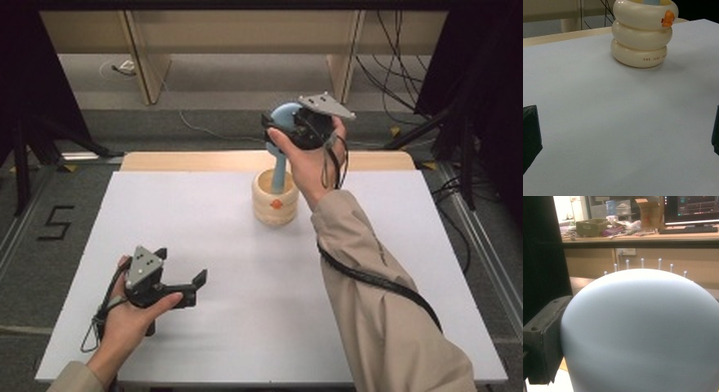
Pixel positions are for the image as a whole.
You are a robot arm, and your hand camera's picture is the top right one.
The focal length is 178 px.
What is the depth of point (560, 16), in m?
1.558
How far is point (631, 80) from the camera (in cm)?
28.4
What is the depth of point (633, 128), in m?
0.208
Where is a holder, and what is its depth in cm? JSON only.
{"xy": [641, 34], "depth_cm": 26.9}
